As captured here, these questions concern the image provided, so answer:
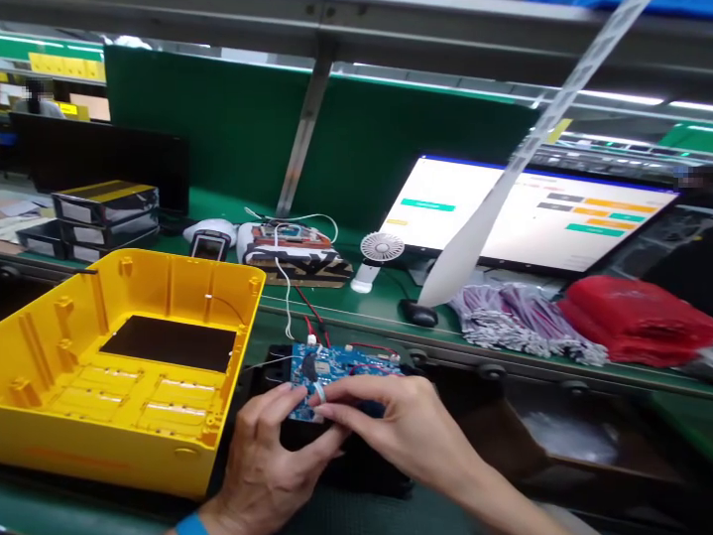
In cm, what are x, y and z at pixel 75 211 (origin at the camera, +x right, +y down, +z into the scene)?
(-52.4, -13.9, 46.6)

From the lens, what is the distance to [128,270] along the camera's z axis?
42.5cm

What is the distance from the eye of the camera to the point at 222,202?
0.921m

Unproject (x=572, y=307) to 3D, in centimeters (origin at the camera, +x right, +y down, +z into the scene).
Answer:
(46.0, 11.5, 88.8)

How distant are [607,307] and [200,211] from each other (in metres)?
0.988

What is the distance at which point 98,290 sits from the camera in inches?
14.37

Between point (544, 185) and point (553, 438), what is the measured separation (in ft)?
2.451

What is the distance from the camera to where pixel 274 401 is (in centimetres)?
27.3

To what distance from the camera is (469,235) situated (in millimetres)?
418

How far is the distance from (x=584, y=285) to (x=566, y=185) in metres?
0.296

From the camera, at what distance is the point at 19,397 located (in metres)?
0.263

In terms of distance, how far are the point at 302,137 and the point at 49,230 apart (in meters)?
0.681

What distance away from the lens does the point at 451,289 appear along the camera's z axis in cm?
47.4

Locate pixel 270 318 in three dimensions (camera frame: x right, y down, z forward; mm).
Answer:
(-173, 139, 619)

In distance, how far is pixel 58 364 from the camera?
0.328 metres

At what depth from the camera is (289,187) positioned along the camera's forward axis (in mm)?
875
